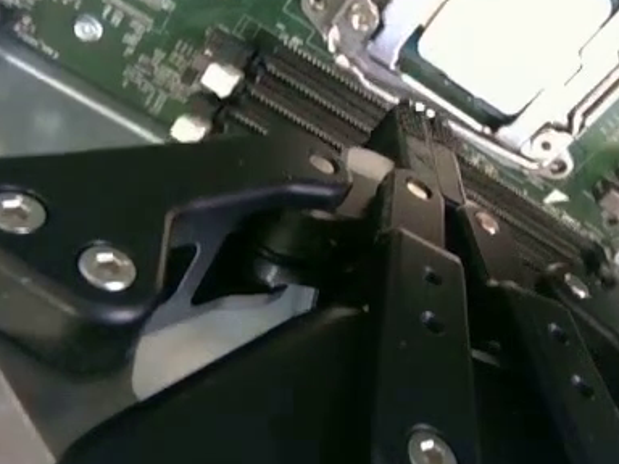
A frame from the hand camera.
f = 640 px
depth of pixel (41, 28)
[A] 19cm
[B] 7cm
[C] 12cm
[A] 19cm
depth of pixel (170, 300)
[A] 13cm
[B] 19cm
[C] 9cm
[D] 27cm
[C] 9cm
depth of pixel (39, 434)
[A] 2cm
[B] 7cm
[C] 4cm
[D] 12cm
[B] 7cm
depth of pixel (84, 350)
[A] 7cm
[B] 4cm
[A] 7cm
depth of pixel (41, 290)
[A] 7cm
[B] 14cm
[C] 5cm
[D] 10cm
[A] 7cm
depth of pixel (427, 34)
[A] 17cm
[B] 11cm
[A] 17cm
